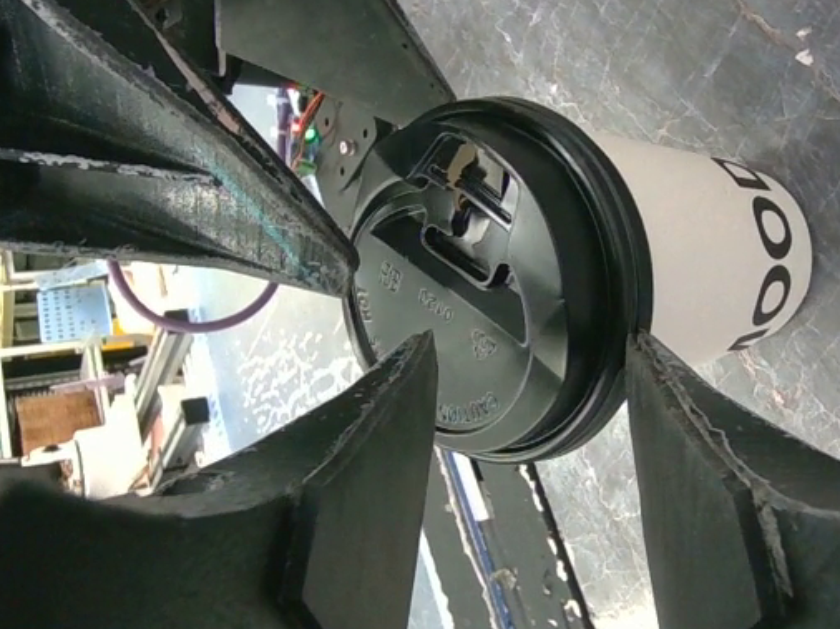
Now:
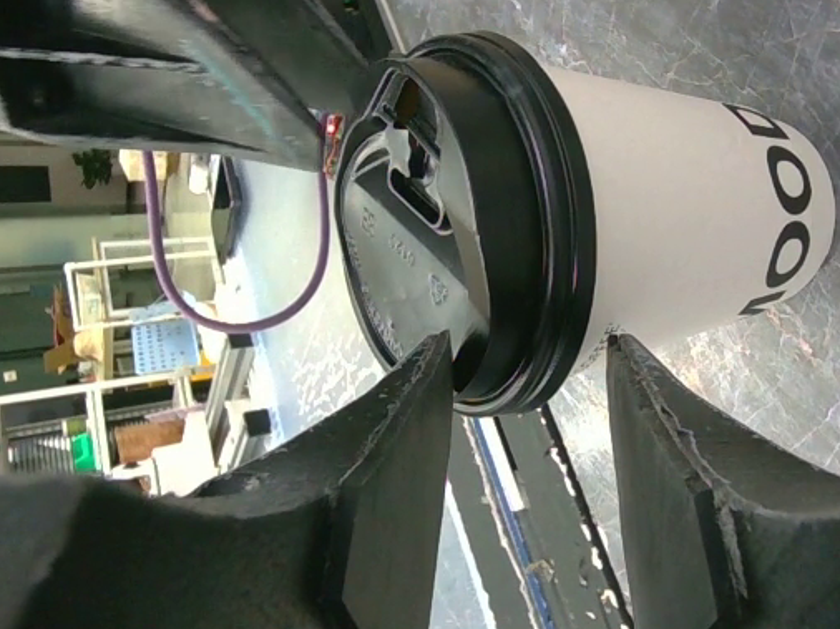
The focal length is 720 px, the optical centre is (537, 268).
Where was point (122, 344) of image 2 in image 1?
[23, 308]
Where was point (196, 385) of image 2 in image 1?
[108, 355]
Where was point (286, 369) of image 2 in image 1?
[230, 360]
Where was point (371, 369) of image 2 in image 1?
[328, 369]
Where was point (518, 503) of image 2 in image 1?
[483, 513]
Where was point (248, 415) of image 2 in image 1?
[185, 403]
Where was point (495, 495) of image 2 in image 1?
[459, 504]
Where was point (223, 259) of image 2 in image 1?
hidden
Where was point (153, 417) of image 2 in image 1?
[59, 388]
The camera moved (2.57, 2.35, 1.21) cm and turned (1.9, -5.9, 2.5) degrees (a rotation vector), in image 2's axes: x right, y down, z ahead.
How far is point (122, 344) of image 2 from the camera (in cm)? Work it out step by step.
In image 1: (23, 308)
Lens distortion: small
Without the rotation = (23, 308) rotated by (-1.9, 5.9, -2.5) degrees = (129, 348)
Shift in x = 129 - 122 = 7 px, too small to triangulate
Estimated depth ≈ 389.6 cm
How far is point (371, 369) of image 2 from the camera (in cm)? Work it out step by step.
In image 1: (328, 369)
Lens distortion: small
Without the rotation = (328, 369) rotated by (-1.9, 5.9, -2.5) degrees = (410, 398)
Shift in x = 410 - 371 = 39 px
Pixels from centre = 410 - 537 = -127 px
Depth = (focal length * move right - pixels from centre * move ahead) / shift = (720 * 2.57 - (-127) * 1.21) / 39 = (1850.4 - (-153.67)) / 39 = 2004.07 / 39 = 51.4 cm
